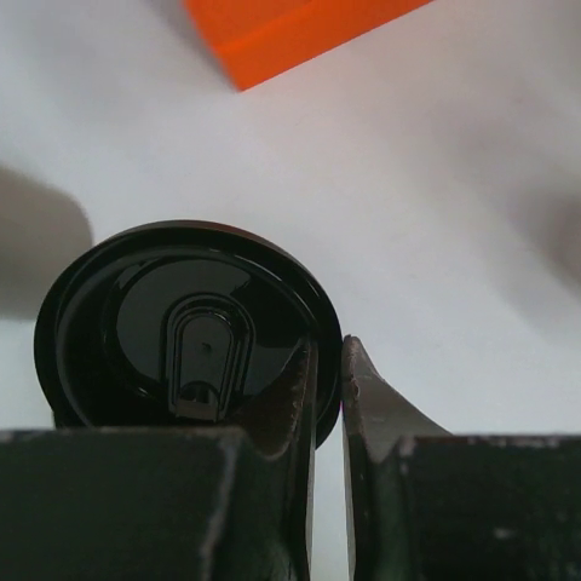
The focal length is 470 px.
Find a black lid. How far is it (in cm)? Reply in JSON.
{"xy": [177, 320], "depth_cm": 15.1}
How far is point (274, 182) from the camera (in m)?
0.341
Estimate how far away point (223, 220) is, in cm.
34.2
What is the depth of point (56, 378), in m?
0.137
